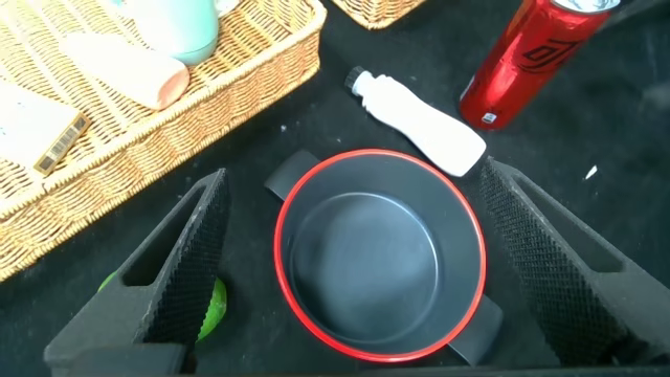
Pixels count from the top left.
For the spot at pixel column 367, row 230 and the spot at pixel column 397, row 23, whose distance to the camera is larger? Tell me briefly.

The spot at pixel column 397, row 23 is further.

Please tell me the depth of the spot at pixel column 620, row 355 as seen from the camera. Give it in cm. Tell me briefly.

I'd estimate 6.8 cm.

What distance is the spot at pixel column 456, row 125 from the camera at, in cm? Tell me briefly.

Roughly 31.2 cm.

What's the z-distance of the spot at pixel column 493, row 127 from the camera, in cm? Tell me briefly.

Somewhere near 35.0 cm.

